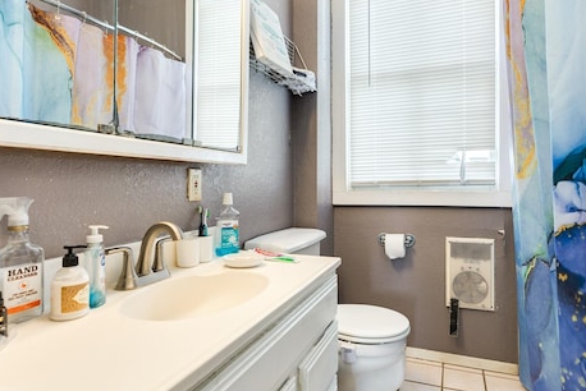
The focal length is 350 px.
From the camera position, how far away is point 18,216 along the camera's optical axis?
27.7 inches

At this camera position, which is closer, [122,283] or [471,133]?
[122,283]

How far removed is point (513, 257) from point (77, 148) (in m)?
2.06

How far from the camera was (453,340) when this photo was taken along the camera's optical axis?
202 cm

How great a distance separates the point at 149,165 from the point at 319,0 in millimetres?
1516

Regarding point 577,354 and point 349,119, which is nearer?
point 577,354

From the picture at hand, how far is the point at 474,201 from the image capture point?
6.24ft

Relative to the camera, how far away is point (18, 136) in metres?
0.69

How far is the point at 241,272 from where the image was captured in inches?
42.9

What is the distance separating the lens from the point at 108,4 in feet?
3.05

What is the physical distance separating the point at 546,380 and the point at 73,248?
4.60ft

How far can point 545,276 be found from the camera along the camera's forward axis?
3.68 feet

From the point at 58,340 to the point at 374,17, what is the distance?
225 cm

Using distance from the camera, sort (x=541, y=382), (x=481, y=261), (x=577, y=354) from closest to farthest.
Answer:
(x=577, y=354) → (x=541, y=382) → (x=481, y=261)

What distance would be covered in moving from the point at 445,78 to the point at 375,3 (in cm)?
67

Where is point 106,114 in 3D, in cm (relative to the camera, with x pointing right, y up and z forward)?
(-48, 21, 91)

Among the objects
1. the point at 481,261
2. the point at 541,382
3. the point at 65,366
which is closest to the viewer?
the point at 65,366

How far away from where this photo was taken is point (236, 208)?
151 cm

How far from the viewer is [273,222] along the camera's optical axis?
180cm

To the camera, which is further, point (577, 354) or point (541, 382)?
point (541, 382)

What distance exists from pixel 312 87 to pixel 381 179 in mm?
723

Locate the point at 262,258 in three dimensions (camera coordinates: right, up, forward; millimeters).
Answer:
(-101, -220, 1229)

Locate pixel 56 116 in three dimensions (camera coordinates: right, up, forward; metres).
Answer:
(-0.52, 0.18, 0.80)
